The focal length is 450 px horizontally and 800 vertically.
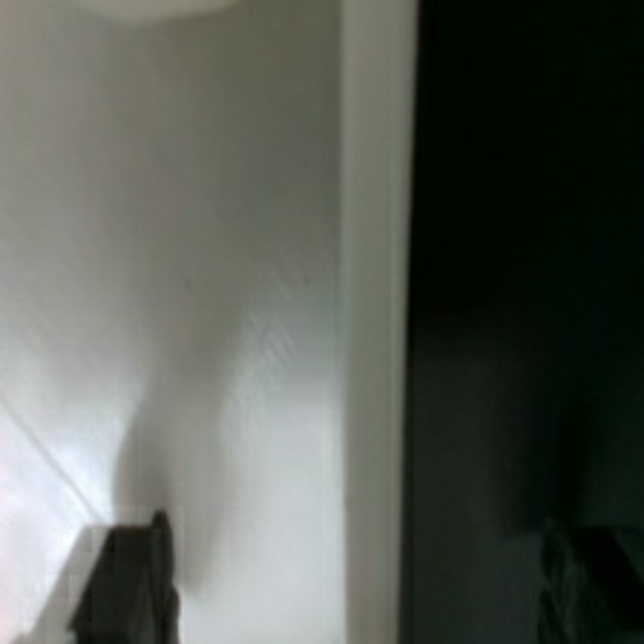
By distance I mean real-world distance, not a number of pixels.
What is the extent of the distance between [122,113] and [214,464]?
0.04 metres

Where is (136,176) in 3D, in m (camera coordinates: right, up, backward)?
(-0.032, 0.013, -0.077)

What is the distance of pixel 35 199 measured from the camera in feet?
0.25

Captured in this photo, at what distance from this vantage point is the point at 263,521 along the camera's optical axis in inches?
3.57

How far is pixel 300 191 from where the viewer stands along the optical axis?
78 millimetres

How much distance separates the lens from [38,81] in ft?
0.24

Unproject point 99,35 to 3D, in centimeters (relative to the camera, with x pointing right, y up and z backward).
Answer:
(-3.6, 2.5, -7.2)

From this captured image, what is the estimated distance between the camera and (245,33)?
0.07 meters

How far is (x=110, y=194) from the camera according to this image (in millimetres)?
77

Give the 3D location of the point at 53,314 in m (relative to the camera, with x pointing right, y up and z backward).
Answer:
(-0.049, 0.000, -0.082)

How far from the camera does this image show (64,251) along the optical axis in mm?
79

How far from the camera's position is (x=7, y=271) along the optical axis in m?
0.08

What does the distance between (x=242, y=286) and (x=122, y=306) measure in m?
0.02

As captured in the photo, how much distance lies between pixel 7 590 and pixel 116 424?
33 millimetres

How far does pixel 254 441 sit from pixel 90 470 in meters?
0.03

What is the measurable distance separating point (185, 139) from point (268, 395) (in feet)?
0.10

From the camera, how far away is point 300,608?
95mm
